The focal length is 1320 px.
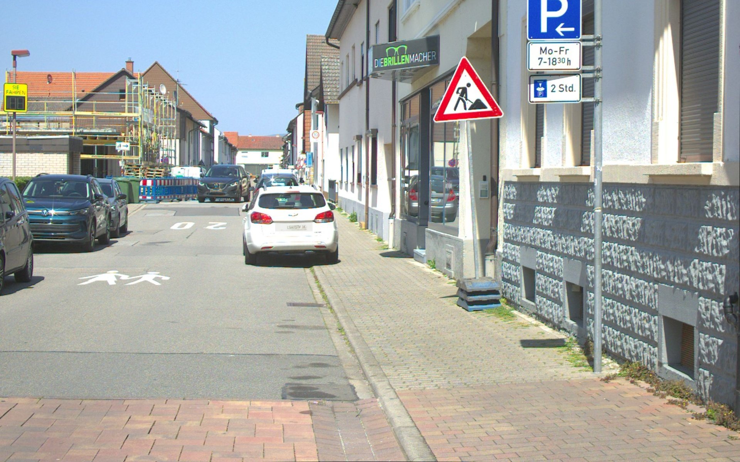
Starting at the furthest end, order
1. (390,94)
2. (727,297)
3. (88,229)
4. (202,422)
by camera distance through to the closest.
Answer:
(390,94) > (88,229) > (202,422) > (727,297)

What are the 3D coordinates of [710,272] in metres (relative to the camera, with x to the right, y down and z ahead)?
(2.24, 0.30, 8.60)

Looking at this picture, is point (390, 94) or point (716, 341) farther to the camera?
point (390, 94)

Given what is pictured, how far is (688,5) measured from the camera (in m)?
9.54

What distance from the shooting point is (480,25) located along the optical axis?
61.0ft

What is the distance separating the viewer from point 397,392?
10.2 metres

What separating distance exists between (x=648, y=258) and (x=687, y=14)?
1855mm

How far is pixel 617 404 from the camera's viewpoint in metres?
9.04

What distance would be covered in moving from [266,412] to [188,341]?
13.2ft

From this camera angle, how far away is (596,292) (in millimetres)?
11600

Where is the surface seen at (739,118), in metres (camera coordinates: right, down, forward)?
(2.32, -0.67, 8.25)

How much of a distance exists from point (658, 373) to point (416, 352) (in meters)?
2.98

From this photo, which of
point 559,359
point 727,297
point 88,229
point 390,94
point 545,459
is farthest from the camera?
point 390,94

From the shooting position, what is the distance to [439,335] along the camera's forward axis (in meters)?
13.5

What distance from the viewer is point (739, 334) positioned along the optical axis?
8.09 metres

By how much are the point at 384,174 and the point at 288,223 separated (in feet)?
39.6

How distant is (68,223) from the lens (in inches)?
1101

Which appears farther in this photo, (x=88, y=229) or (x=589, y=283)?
(x=88, y=229)

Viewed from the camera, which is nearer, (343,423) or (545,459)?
(545,459)

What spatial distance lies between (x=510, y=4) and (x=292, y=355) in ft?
19.4

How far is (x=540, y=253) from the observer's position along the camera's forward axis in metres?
14.3

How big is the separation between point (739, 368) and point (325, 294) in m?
11.4

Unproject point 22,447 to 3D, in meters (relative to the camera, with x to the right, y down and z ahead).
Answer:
(-2.07, 1.32, 7.94)
